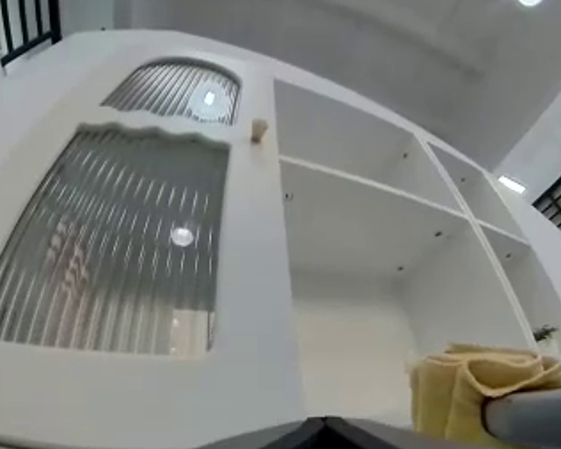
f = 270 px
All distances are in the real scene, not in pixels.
How far apart, point to point, are the spot at 132,254 and the spot at 347,217?
33.1 centimetres.
How far away does the spot at 347,217 sit from the point where this was shot?
43.9 centimetres.
What distance separates the spot at 435,86 from the camera?
335.3 centimetres.
